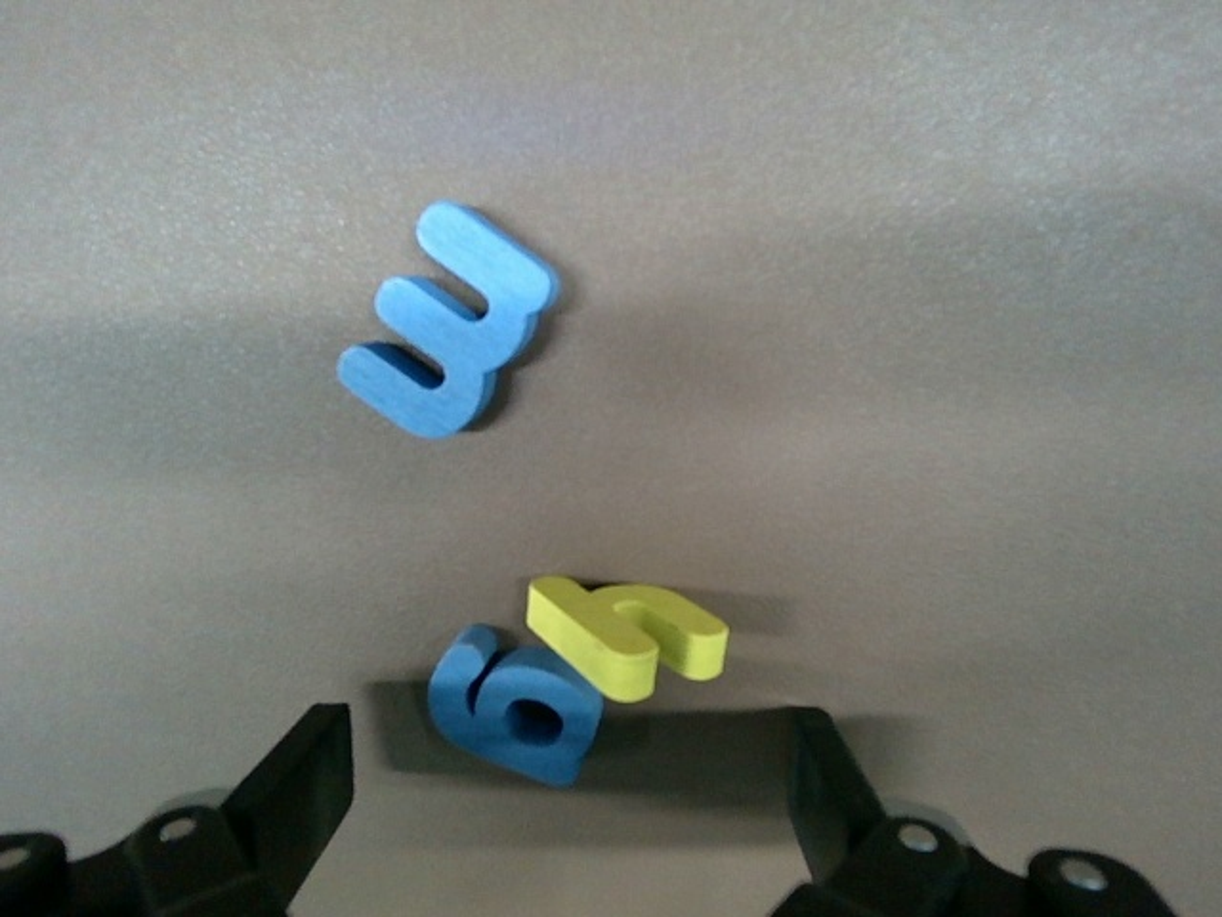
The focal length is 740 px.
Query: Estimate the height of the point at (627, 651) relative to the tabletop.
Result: approx. 2.5 cm
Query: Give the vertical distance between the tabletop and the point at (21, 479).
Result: approx. 0.0 cm
